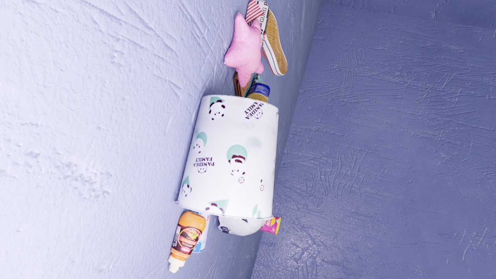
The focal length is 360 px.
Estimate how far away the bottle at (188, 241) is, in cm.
87.5
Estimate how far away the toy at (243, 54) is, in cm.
96.2
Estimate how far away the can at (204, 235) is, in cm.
96.5
